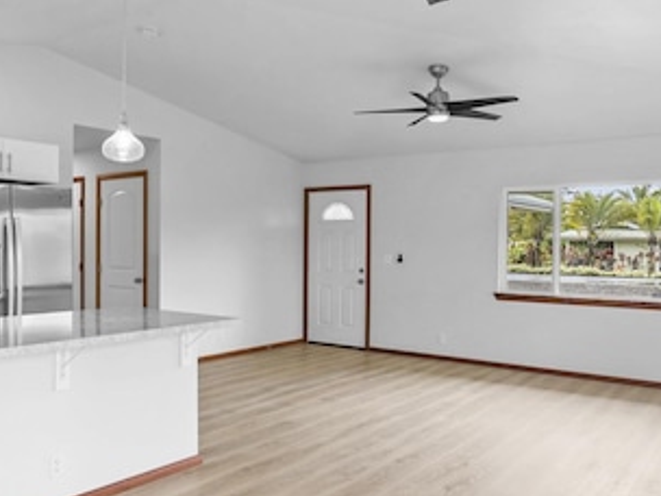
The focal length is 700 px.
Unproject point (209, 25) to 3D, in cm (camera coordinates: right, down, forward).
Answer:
(-89, -163, 514)

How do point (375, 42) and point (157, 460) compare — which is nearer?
point (157, 460)

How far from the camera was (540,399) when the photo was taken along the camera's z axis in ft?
19.7

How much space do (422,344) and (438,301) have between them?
1.79ft

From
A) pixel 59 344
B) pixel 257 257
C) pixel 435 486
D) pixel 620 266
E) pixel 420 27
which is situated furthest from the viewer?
pixel 257 257

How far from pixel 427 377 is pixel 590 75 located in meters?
3.16

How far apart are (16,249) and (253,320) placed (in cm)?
359

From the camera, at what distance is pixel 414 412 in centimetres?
554

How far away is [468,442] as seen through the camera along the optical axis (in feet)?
15.5

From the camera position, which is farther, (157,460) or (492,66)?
(492,66)

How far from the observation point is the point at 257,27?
200 inches

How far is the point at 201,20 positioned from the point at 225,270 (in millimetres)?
3422

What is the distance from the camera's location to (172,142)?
7.31m

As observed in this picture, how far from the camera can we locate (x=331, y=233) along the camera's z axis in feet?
28.8

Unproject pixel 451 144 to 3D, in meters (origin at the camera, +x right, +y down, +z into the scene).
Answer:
(1.28, -1.10, 7.52)

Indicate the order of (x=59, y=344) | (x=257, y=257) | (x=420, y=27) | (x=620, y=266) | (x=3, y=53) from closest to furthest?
(x=59, y=344) → (x=420, y=27) → (x=3, y=53) → (x=620, y=266) → (x=257, y=257)

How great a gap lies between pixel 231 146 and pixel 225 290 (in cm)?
163

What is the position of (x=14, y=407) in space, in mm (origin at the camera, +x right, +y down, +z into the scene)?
(-1490, 752, 3283)

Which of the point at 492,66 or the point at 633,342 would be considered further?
the point at 633,342

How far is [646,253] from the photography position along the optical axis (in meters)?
6.69

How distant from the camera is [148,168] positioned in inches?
288

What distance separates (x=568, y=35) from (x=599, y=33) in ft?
0.61

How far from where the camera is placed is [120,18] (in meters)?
5.14
